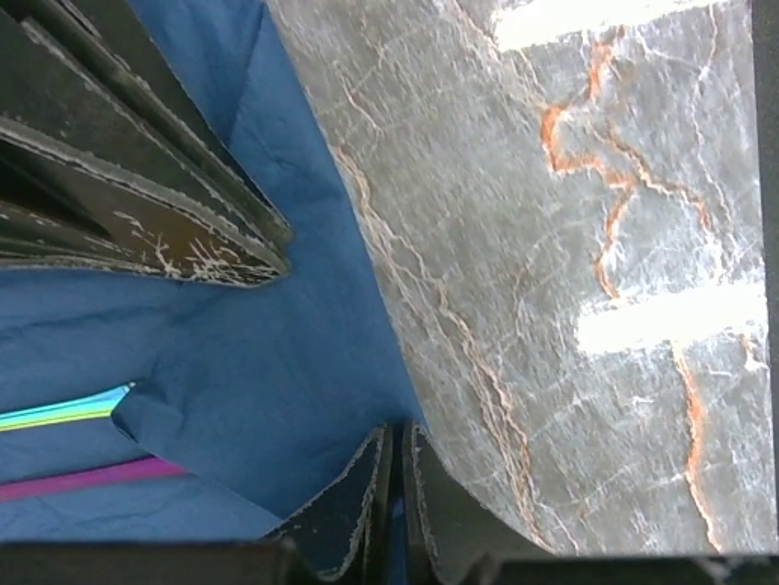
Q: Trimming one side off the image so that the spoon at x=151, y=467 is cut out, which side goes, the right or left?
A: left
Q: To slide the spoon at x=151, y=467 toward the centre of the photo, which side of it should I push, left or right?
A: left
